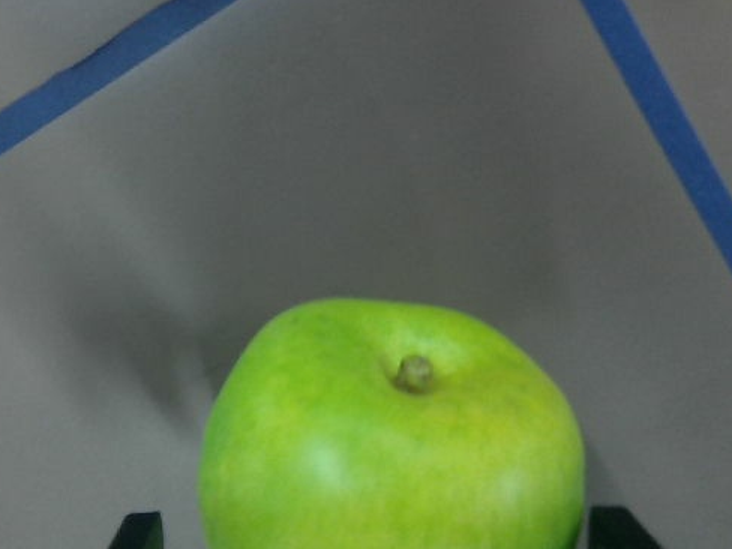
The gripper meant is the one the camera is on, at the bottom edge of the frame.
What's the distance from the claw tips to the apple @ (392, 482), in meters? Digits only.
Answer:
0.024
